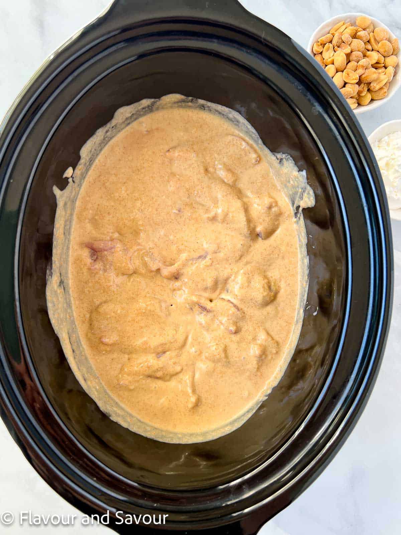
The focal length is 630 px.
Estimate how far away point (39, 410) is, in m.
0.391
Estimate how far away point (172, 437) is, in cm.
45.6
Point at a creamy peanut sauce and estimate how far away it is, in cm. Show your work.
Pixel: (180, 269)
Edge pixels: (175, 440), (183, 98)
Size in pixels = sqrt((183 - 175)^2 + (440 - 98)^2) = 342 px
Real size: about 24.5 cm
Depth = focal length * real size / size in pixels = 630 * 24.5 / 342 = 45.1 cm
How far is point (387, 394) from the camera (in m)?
0.499
